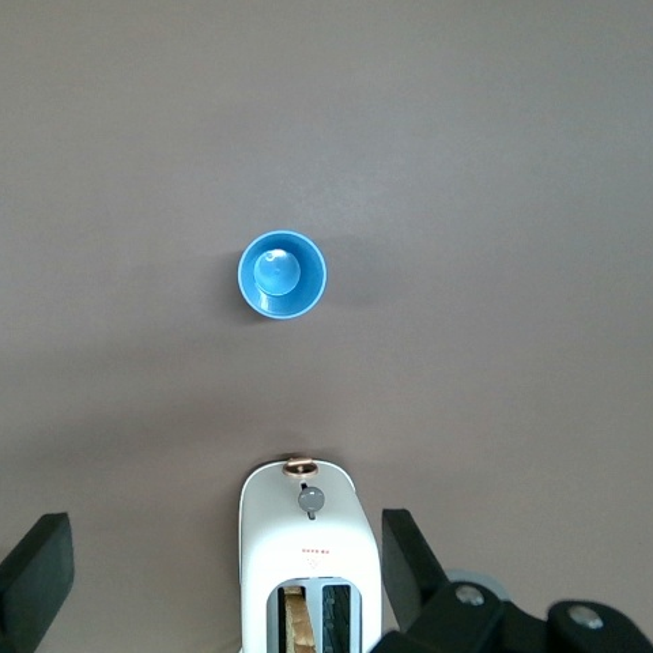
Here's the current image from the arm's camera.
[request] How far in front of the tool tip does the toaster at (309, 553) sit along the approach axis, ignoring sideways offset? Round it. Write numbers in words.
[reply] eleven inches
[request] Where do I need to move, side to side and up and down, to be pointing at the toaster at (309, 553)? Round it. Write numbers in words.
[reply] two inches right, then seven inches down
